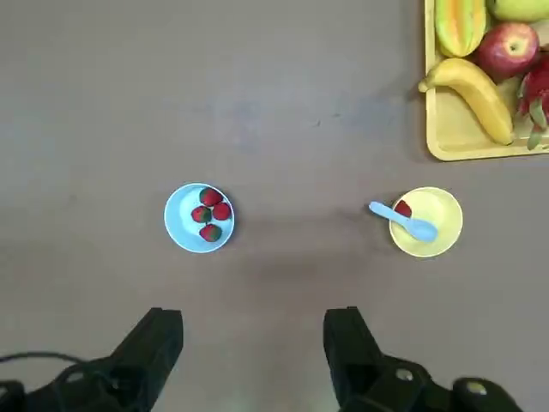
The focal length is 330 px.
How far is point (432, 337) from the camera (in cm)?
63.1
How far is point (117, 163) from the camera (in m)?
0.595
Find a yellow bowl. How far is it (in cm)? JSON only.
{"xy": [433, 205], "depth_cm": 57.6}
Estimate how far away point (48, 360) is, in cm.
67.1
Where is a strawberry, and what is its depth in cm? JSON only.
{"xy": [210, 232], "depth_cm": 56.5}
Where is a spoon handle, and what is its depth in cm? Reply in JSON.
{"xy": [378, 208], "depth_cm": 54.1}
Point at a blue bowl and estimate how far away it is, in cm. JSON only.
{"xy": [182, 227], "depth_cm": 58.7}
